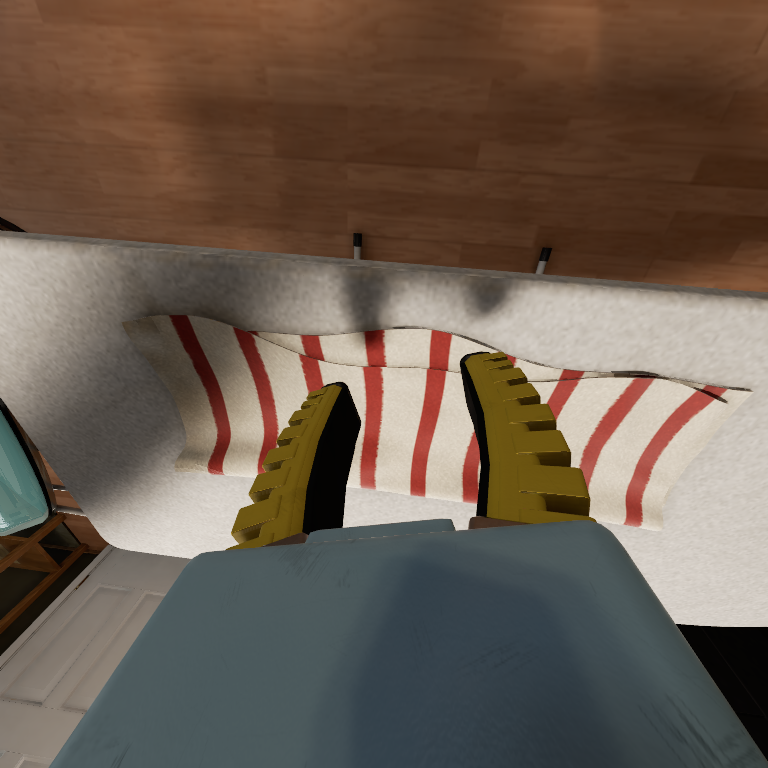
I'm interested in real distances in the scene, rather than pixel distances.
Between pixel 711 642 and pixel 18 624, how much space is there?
388.5 cm

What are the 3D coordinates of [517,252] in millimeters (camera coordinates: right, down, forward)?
(448, -441, 927)

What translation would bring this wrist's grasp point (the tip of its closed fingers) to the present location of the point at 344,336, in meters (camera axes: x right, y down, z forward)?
(-0.039, -0.040, 0.051)

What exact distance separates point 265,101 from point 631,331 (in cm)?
112.0

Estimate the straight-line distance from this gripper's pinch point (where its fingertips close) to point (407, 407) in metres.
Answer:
0.07

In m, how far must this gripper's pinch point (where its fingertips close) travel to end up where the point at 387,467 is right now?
0.12

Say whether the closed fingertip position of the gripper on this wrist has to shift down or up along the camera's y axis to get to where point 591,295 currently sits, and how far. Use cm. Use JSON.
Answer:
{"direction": "up", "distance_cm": 6.0}

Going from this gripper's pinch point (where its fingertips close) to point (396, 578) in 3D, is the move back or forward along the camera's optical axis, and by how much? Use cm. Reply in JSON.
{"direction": "back", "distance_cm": 9.7}

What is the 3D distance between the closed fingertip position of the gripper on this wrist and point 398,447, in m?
0.10

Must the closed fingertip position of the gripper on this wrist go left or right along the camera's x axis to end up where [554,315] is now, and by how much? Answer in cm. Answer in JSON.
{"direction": "right", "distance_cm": 9.5}

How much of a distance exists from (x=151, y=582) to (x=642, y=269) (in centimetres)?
321.0

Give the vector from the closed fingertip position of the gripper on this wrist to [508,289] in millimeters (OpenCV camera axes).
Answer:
(65, -65, 29)

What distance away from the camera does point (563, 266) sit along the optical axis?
3.066ft

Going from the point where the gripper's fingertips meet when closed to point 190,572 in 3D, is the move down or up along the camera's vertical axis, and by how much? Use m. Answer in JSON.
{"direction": "down", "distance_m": 0.030}

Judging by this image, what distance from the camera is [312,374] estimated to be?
0.21 m

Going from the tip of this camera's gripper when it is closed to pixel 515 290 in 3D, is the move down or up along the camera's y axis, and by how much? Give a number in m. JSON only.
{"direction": "up", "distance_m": 0.064}

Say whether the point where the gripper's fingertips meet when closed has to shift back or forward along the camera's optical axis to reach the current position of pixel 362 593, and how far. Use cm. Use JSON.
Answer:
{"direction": "back", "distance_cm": 9.8}

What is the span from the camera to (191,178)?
90.7 cm

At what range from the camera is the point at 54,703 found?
4.706ft

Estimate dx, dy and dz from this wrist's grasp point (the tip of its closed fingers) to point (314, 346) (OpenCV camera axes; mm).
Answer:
(-61, -33, 56)
